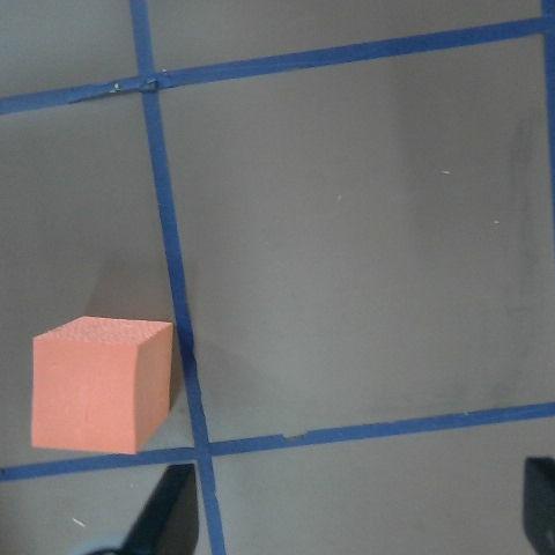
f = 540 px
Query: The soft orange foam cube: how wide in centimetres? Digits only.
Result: 7.9
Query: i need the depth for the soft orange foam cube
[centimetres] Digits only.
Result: 28.5
